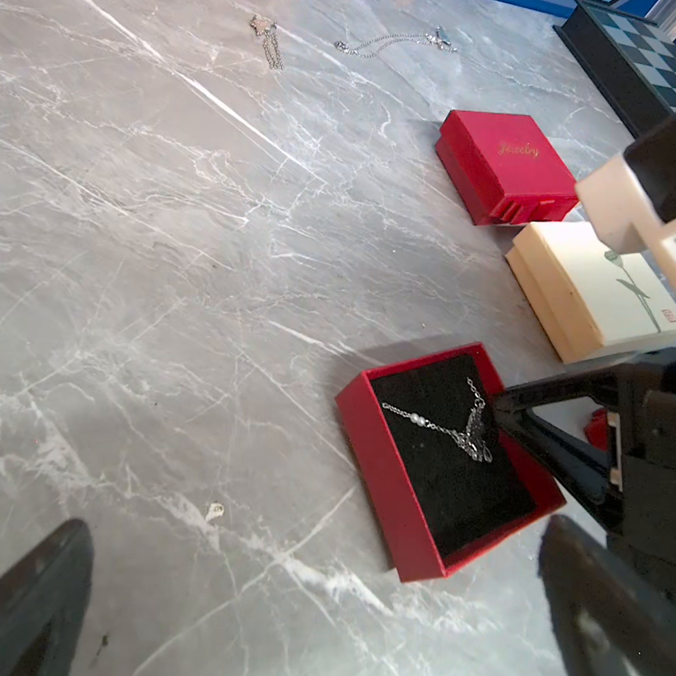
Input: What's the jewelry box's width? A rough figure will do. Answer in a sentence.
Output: In reality, the jewelry box is 3 inches wide.
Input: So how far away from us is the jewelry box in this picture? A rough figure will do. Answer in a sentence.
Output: The estimated depth of the jewelry box from the camera is 8 inches.
